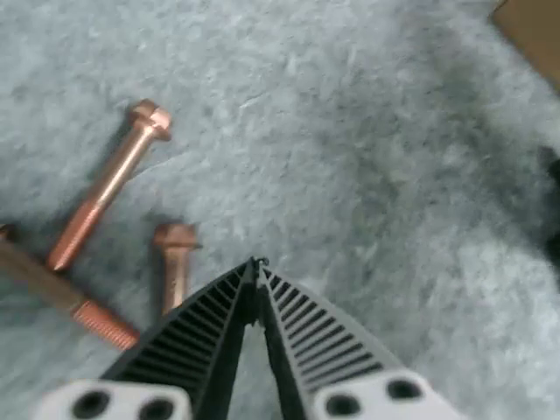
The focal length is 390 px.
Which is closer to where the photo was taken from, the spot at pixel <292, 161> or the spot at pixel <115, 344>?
The spot at pixel <115, 344> is closer to the camera.

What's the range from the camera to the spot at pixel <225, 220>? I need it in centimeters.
17 cm.

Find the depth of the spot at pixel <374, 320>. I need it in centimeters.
Estimated at 17 cm.

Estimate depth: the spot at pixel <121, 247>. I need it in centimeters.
The spot at pixel <121, 247> sits about 16 cm away.

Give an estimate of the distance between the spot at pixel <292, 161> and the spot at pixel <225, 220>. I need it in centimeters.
Estimated: 4 cm.

